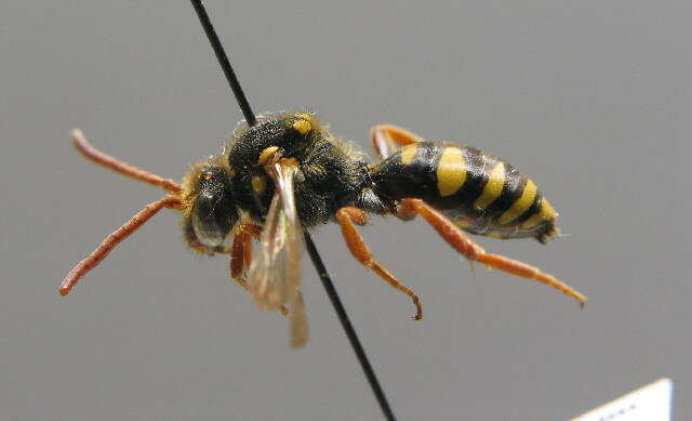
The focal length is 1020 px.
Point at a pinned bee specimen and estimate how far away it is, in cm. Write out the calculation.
Position in the image: (332, 191)
Opposite edges: (85, 156), (548, 204)
Apparent size = √((548 - 85)² + (204 - 156)²) = 465 px
True size ≈ 1.3 cm
Depth = focal length · true size / apparent size = 1020 · 1.3 / 465 = 2.9 cm
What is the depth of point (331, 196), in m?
0.03
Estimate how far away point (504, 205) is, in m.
0.03
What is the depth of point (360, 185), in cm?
3.2
